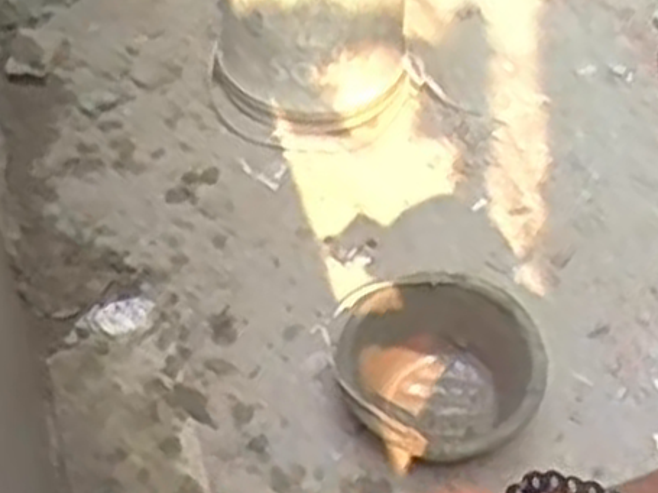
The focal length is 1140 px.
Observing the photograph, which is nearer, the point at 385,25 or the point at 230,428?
the point at 230,428

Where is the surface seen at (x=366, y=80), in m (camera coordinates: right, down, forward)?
(0.055, -0.245, 1.684)

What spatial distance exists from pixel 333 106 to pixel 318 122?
3.4 centimetres

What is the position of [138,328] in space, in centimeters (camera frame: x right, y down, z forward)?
(-25.4, 11.0, 150.5)

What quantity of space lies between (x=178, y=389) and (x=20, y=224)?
1.209 ft

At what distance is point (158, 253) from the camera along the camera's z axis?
5.222 feet

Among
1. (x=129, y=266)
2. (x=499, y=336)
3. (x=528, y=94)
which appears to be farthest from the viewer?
(x=528, y=94)

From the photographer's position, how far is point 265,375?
1500 mm

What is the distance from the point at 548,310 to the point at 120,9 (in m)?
0.845

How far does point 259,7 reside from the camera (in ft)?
5.281

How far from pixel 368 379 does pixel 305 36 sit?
1.626ft

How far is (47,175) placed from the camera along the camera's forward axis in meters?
1.684

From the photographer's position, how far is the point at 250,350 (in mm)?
1522

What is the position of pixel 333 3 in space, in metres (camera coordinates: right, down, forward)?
(0.006, -0.336, 1.580)

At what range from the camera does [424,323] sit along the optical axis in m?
1.427

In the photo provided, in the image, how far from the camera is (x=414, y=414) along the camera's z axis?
1.490 meters

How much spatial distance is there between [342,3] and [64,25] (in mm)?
511

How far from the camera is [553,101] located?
1802 mm

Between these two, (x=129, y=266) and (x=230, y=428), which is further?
(x=129, y=266)

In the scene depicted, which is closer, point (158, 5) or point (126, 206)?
point (126, 206)

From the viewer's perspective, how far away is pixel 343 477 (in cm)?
142.1

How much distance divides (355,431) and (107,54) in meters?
0.759

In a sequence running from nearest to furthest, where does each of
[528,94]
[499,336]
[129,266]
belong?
[499,336]
[129,266]
[528,94]
